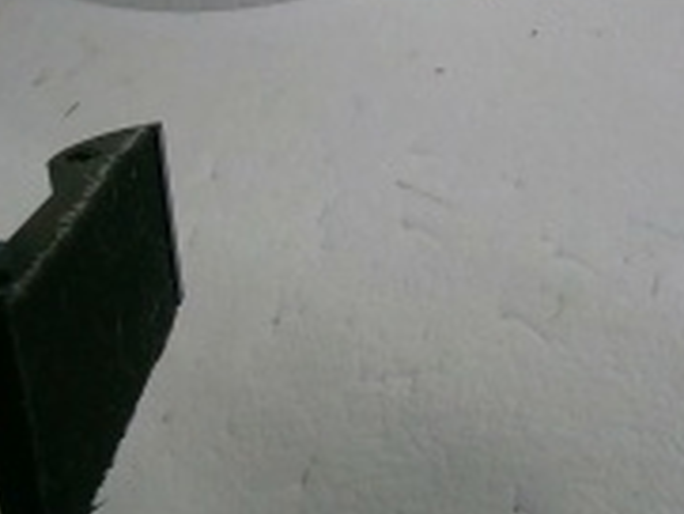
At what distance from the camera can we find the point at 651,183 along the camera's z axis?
0.180 m

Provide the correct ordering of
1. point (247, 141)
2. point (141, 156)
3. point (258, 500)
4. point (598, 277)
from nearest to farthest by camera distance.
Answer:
point (141, 156), point (258, 500), point (598, 277), point (247, 141)

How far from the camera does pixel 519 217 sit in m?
0.177

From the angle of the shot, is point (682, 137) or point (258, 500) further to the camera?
point (682, 137)

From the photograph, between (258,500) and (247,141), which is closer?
(258,500)

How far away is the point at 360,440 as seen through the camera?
15.1 centimetres

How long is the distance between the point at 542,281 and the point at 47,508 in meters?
0.115

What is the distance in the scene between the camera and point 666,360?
156 mm

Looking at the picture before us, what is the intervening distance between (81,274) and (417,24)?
15.3 centimetres

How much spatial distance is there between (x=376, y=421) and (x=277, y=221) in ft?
0.167

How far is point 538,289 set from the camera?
167mm

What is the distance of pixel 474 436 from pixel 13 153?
0.124m

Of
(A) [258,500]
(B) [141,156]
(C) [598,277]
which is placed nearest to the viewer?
(B) [141,156]

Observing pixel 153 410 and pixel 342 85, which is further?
pixel 342 85

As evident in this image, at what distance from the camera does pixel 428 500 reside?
5.67 inches

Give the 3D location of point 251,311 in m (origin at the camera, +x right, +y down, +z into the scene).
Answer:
(-0.018, 0.011, 0.168)

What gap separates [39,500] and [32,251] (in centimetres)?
2.2

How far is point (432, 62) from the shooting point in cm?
20.6

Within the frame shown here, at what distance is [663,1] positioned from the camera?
215 millimetres

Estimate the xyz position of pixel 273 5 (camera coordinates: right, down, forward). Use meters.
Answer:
(-0.018, -0.068, 0.221)

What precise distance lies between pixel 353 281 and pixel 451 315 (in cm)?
2.1

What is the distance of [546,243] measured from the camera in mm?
173

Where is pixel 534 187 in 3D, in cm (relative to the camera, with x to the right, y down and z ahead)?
(4.3, -1.6, 18.1)
